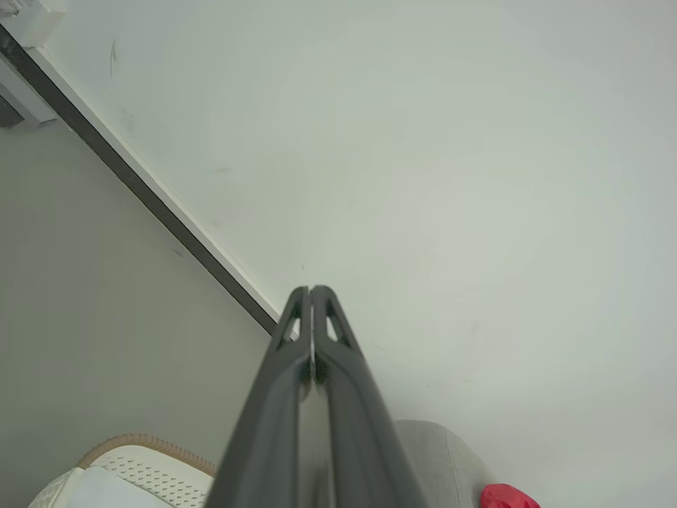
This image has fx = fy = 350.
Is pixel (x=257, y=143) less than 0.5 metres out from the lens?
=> no
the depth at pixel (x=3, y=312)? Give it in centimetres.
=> 39.6
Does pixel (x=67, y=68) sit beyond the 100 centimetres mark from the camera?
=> no
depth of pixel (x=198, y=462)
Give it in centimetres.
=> 40.1
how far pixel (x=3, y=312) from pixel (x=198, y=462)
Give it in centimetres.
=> 32.7
